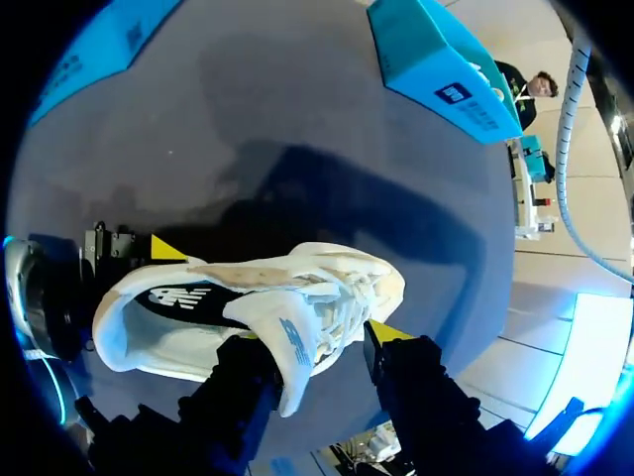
(1) Pixel column 247, row 141 and pixel column 444, row 290: which is further from the camera?
Solution: pixel column 444, row 290
(2) Pixel column 162, row 163 and pixel column 428, row 126: which is further from the camera?
Solution: pixel column 428, row 126
(3) Pixel column 298, row 212 and pixel column 191, row 327: which is further from the camera?
Solution: pixel column 298, row 212
